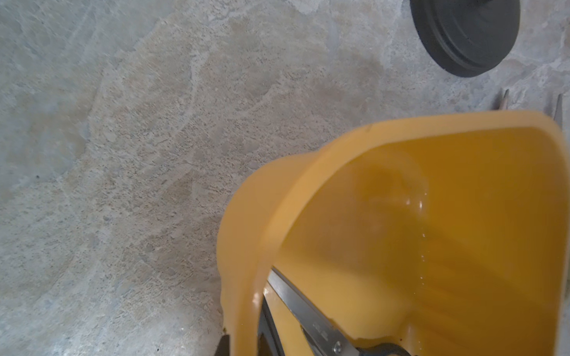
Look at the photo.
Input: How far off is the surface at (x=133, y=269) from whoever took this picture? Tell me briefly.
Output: 5.1 inches or so.
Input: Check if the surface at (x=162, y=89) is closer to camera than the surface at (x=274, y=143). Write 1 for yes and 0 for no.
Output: 1
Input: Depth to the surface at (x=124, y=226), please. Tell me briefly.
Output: Somewhere near 5.1 inches.
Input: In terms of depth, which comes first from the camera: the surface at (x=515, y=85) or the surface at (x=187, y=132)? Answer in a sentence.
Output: The surface at (x=187, y=132) is closest.
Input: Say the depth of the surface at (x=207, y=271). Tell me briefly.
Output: Roughly 5.7 inches from the viewpoint.
